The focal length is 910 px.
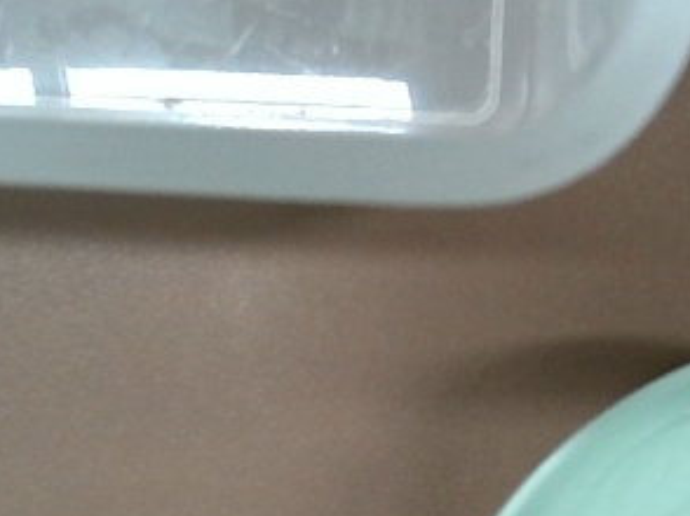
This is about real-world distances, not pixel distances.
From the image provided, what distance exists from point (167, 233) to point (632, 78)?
0.097 metres

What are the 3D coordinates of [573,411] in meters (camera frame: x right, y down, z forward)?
(0.040, 0.027, 0.156)

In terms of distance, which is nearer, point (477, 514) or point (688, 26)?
point (688, 26)

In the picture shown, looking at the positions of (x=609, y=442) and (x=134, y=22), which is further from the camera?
(x=134, y=22)

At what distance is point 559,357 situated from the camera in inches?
6.13

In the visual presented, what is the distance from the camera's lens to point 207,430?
168 millimetres

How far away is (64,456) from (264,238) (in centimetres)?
5.5

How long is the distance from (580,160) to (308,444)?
0.089 meters

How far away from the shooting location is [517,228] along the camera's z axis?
0.156m

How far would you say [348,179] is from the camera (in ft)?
0.373

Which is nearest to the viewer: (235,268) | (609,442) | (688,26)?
(688,26)

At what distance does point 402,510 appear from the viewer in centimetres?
16.2

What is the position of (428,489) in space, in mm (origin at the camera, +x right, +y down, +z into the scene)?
(15, 42, 161)

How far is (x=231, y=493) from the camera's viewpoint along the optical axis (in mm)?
168

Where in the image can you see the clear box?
(620, 69)

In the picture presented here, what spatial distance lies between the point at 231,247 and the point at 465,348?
4.4 centimetres

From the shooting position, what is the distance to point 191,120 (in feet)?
0.542

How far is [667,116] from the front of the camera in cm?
15.1
